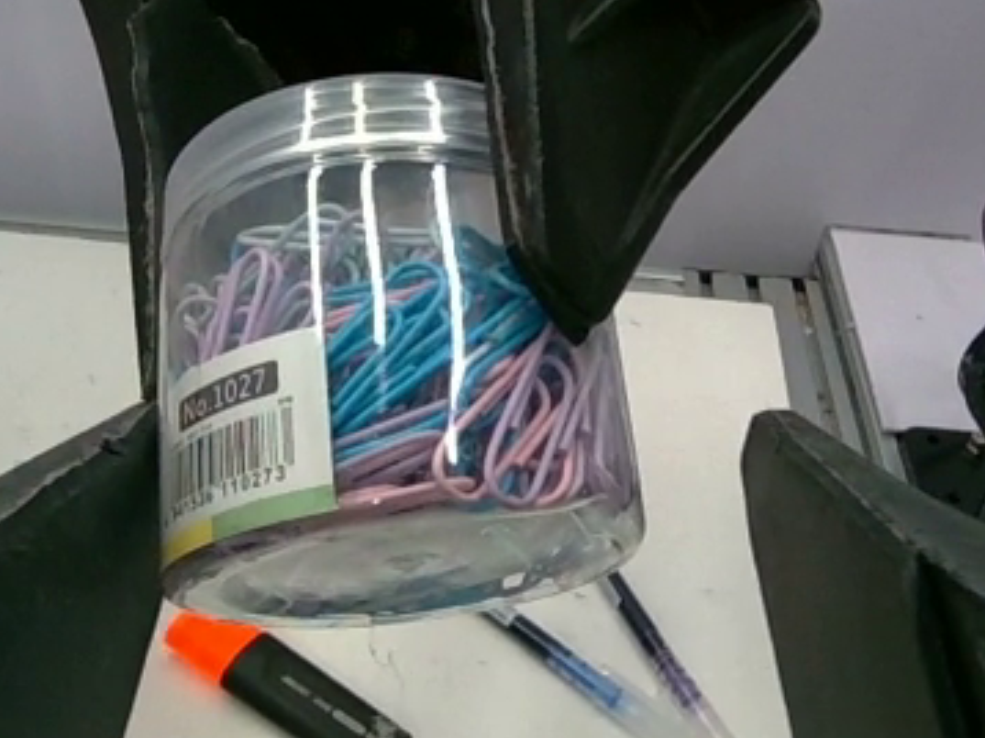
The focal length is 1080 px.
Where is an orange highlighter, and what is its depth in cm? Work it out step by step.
Pixel: (235, 656)
Edge pixels: (270, 718), (306, 663)
Size in the image = √((306 − 270)² + (718 − 663)²) = 66 px
True size ≈ 2.3 cm
Distance from the camera = focal length × true size ÷ size in the image = 1080 × 2.3 ÷ 66 = 37.6 cm
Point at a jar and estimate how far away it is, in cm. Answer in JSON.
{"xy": [389, 444], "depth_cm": 10.9}
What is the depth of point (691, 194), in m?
0.688
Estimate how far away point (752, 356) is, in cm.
60.2
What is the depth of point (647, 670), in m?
0.433
